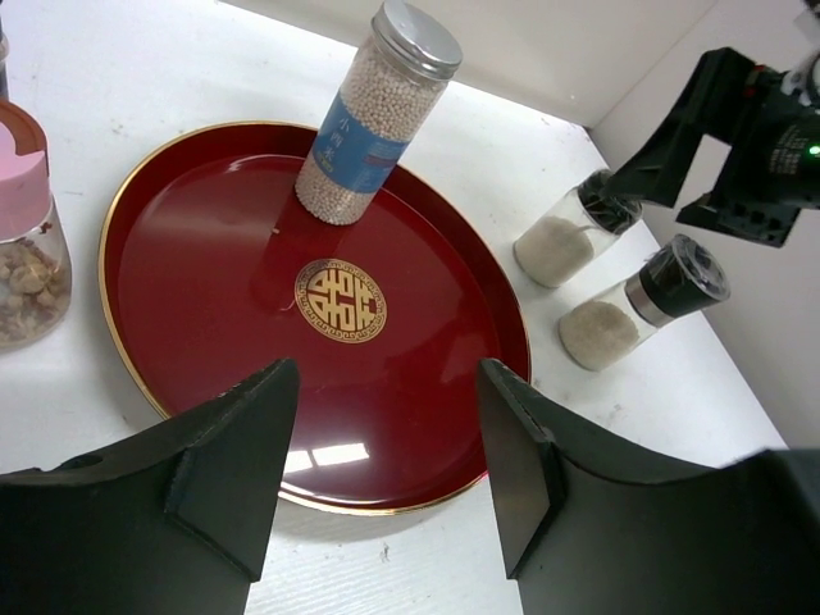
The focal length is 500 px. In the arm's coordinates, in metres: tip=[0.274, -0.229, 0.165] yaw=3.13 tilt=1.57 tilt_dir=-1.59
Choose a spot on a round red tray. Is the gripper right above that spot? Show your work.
Round red tray: at (226, 281)
Where the gripper would land: (243, 510)
Error right in the picture ≈ -0.039 m
Error up in the picture ≈ 0.134 m
Picture right, in the arm's axes = (cos(yaw), sin(yaw)) = (cos(3.13), sin(3.13)) = (-1.000, 0.012)
Picture up, in the arm's axes = (-sin(yaw), cos(yaw)) = (-0.012, -1.000)
Move = error right × picture right + error up × picture up = -0.039 × (-1.000, 0.012) + 0.134 × (-0.012, -1.000) = (0.037, -0.134) m
Goal = tip + move = (0.274, -0.229) + (0.037, -0.134) = (0.311, -0.363) m
Distance to move = √(0.037² + (-0.134)²) = 0.139 m
Lined up (within 0.02 m)? 0.139 ≥ 0.02, so no
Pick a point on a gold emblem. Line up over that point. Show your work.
Gold emblem: at (340, 300)
Where the gripper would land: (243, 510)
Error right in the picture ≈ 0.038 m
Error up in the picture ≈ 0.149 m
Picture right, in the arm's axes = (cos(yaw), sin(yaw)) = (cos(3.13), sin(3.13)) = (-1.000, 0.012)
Picture up, in the arm's axes = (-sin(yaw), cos(yaw)) = (-0.012, -1.000)
Move = error right × picture right + error up × picture up = 0.038 × (-1.000, 0.012) + 0.149 × (-0.012, -1.000) = (-0.040, -0.149) m
Goal = tip + move = (0.274, -0.229) + (-0.040, -0.149) = (0.234, -0.378) m
Distance to move = √((-0.040)² + (-0.149)²) = 0.154 m
Lined up before the move (within 0.02 m)? 0.154 ≥ 0.02, so no
